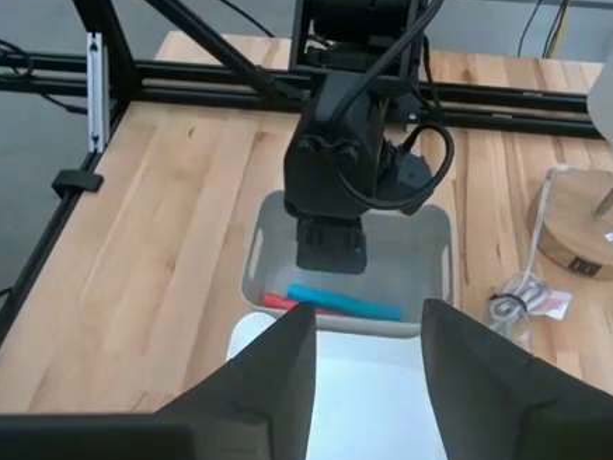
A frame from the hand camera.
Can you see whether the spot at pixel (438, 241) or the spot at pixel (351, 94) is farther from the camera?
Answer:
It would be the spot at pixel (438, 241).
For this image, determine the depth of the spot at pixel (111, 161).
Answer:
Somewhere near 62.5 centimeters.
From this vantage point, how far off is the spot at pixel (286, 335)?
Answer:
I'd say 8.2 centimeters.
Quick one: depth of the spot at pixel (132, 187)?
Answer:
59.7 centimeters, roughly.
